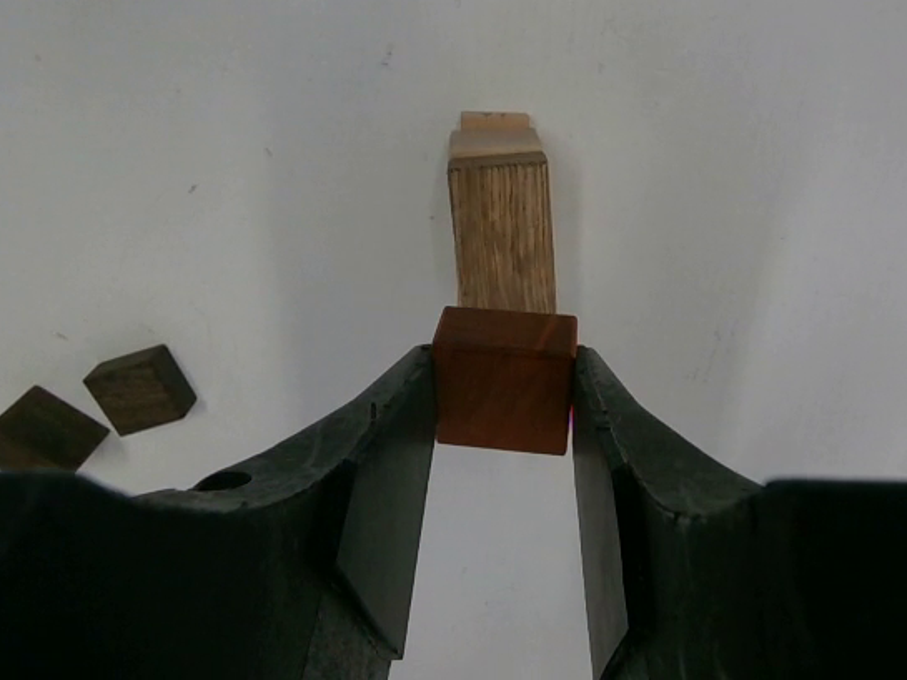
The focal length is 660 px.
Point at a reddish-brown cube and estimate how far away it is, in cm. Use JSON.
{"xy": [505, 378], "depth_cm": 13.5}
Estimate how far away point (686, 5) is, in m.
0.23
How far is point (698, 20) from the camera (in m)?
0.23
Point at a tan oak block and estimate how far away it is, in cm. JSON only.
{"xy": [501, 235], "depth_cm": 19.9}
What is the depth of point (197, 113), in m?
0.23
